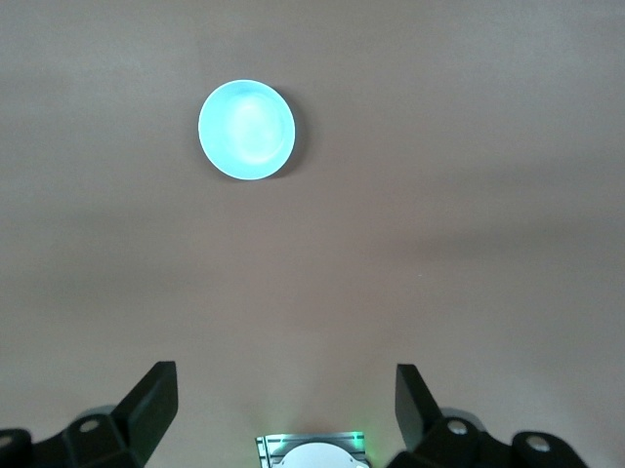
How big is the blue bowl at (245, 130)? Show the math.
Actual size ≈ 12.3 cm
Edge pixels: (247, 80), (247, 179)
Size in pixels = 179 − 80 = 99 px
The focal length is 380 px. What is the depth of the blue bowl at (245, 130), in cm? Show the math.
Depth = focal length × actual size ÷ size in pixels = 380 × 12.3 ÷ 99 = 47.2 cm
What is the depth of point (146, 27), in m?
0.47
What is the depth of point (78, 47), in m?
0.48
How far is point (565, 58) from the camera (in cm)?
46.5
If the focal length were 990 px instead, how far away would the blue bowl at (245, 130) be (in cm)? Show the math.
Depth = focal length × actual size ÷ size in pixels = 990 × 12.3 ÷ 99 = 123.0 cm
